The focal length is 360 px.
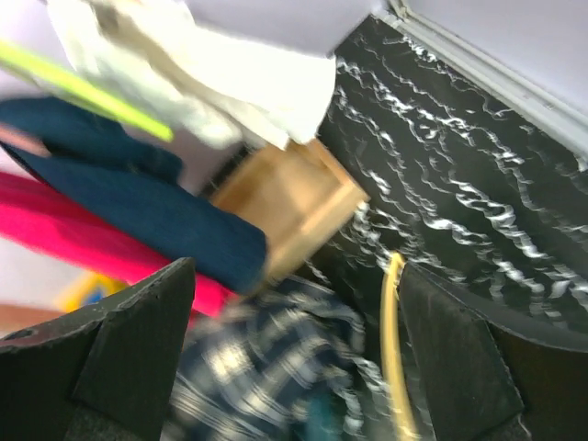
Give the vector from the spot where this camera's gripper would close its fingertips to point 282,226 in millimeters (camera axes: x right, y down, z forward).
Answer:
(-27, -15, 528)

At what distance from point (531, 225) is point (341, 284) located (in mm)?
273

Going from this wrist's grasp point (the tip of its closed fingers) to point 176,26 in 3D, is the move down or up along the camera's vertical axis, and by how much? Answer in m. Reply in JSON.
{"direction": "up", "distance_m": 0.160}

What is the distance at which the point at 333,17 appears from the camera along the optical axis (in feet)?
2.388

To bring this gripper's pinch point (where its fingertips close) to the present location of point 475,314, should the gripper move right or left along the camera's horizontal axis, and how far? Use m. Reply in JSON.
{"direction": "right", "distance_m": 0.046}

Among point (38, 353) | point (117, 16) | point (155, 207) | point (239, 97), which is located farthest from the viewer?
point (155, 207)

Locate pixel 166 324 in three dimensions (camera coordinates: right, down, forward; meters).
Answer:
(-0.044, 0.033, 0.119)

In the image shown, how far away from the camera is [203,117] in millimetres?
338

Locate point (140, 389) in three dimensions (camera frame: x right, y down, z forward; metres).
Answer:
(-0.044, 0.046, 0.100)

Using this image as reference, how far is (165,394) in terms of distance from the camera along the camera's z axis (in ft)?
0.389

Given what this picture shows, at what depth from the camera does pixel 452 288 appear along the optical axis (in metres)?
0.112

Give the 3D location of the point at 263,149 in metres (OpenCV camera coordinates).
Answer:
(-0.070, -0.152, 0.728)

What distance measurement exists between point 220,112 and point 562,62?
0.431 m

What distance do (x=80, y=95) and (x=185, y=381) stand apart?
1.394ft

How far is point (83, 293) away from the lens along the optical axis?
0.973m

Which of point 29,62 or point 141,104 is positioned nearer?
point 29,62

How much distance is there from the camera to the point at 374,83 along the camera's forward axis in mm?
672

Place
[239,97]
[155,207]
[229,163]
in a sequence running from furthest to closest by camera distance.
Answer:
[229,163]
[155,207]
[239,97]

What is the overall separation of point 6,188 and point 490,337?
0.388m

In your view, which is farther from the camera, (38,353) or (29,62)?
(29,62)

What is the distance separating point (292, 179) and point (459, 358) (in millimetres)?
623

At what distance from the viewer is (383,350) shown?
0.499m

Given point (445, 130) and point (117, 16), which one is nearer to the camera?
point (117, 16)

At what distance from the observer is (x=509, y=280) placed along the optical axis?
1.436ft

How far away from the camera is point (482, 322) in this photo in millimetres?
84

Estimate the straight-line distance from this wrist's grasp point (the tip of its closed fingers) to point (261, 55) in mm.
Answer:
205

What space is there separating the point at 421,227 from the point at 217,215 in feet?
0.987
